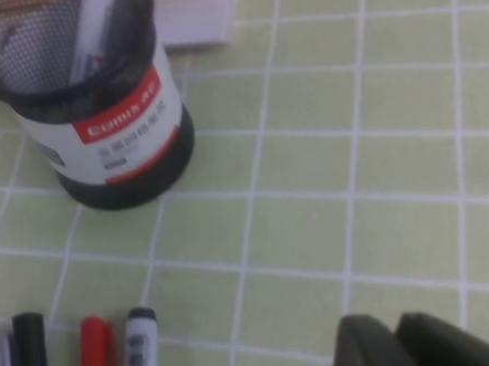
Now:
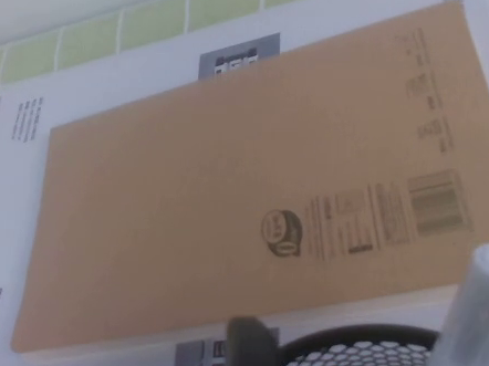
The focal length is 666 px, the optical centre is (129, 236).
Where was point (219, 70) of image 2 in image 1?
out of view
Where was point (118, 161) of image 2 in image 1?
out of view
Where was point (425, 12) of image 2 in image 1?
out of view
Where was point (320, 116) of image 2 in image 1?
out of view
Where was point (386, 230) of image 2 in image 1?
out of view
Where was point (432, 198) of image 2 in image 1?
out of view
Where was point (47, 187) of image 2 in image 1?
out of view
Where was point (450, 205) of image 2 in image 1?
out of view
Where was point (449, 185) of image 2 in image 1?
out of view
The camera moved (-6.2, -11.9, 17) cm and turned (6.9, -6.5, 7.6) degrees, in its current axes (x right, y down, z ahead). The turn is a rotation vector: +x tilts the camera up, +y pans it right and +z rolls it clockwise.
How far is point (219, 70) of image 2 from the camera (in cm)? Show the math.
Same point in image 1: out of view, so can't triangulate
Estimated depth: about 35.7 cm
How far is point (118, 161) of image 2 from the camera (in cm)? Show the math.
Same point in image 1: out of view, so can't triangulate
Estimated depth: about 34.7 cm
